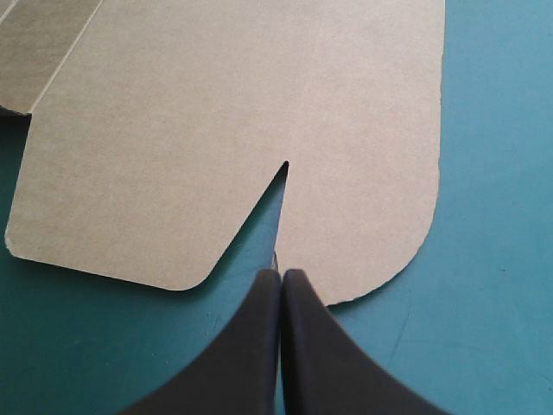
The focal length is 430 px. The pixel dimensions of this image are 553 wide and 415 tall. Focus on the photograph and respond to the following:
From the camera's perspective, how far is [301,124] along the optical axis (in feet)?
1.00

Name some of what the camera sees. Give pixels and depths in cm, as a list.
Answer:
- flat brown box [216, 112]: 30.8 cm

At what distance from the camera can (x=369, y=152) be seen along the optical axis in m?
0.30

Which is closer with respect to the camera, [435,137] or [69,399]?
[69,399]

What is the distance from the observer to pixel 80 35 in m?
0.34

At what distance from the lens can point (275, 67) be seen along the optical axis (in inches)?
13.06

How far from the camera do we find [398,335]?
9.36 inches

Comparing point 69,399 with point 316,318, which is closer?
point 316,318

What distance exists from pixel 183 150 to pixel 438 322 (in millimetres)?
191

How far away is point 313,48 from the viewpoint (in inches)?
13.55

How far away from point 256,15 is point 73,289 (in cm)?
25.3

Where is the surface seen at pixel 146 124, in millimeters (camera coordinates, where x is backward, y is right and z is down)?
(-301, -91, -44)

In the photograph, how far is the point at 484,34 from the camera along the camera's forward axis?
35.2 cm

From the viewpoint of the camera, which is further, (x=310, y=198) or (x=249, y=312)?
(x=310, y=198)

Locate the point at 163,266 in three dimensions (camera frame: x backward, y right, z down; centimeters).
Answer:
(-25.2, -6.6, 4.7)

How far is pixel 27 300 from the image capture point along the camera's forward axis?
0.24m

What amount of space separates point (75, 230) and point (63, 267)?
0.02 meters
